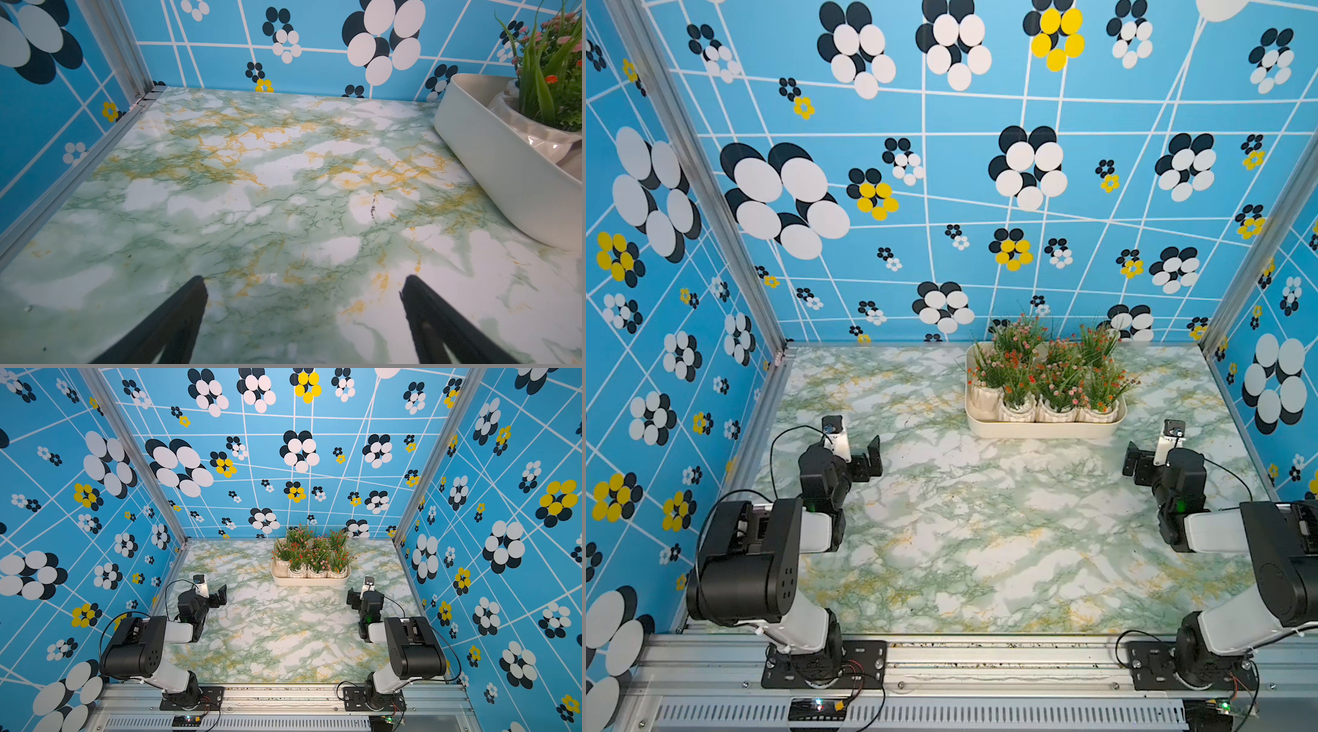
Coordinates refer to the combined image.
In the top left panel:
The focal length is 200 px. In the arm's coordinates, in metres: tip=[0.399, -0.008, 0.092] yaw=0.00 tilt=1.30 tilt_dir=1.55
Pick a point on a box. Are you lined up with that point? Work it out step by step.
Box: pixel (491, 164)
Where the gripper would land if it went straight down: (290, 330)
Offset right in the picture ≈ 0.232 m
Offset up in the picture ≈ 0.147 m
Picture right, in the arm's axes = (cos(yaw), sin(yaw)) = (cos(0.00), sin(0.00)) = (1.000, 0.000)
Picture up, in the arm's axes = (-sin(yaw), cos(yaw)) = (0.000, 1.000)
Move = offset right · picture right + offset up · picture up = 0.232 · (1.000, 0.000) + 0.147 · (0.000, 1.000) = (0.232, 0.147) m
Goal = tip + move = (0.399, -0.008) + (0.232, 0.147) = (0.631, 0.139) m
Distance to move = √(0.232² + 0.147²) = 0.275 m
Lined up (within 0.02 m)? 0.275 ≥ 0.02, so no
